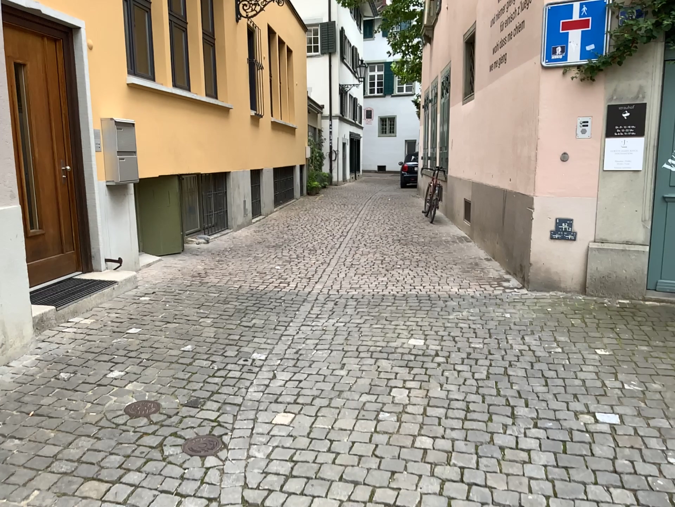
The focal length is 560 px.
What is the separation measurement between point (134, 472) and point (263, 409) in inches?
31.9

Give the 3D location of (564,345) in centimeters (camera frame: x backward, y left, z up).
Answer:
(-393, -163, -64)

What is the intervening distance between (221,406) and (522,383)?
177 centimetres

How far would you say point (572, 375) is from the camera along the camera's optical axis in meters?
3.44

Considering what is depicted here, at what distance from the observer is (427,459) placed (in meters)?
2.59

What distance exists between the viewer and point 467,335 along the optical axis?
167 inches

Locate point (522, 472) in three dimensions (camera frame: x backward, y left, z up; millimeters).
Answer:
(-2473, -838, -963)

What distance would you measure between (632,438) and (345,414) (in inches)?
56.0

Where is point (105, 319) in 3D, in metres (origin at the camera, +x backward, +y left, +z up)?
(-4.52, 1.82, -0.53)

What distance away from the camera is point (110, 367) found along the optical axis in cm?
362

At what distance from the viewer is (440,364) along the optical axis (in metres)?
3.70

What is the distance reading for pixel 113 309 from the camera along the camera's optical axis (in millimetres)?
4809

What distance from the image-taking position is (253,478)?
2477 millimetres

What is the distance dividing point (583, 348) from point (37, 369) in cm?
358

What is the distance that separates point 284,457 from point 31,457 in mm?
1151

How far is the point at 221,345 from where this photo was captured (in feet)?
13.5

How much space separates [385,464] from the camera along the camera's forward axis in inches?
100
